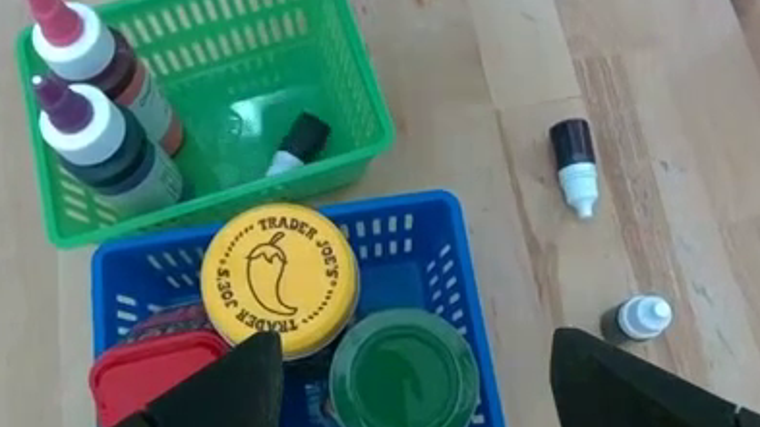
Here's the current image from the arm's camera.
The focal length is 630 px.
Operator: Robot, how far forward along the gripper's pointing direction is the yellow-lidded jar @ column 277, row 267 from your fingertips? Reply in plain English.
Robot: About 8.4 cm along the axis.
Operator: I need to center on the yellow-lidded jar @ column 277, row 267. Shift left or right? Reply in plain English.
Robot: It's left for the yellow-lidded jar @ column 277, row 267.
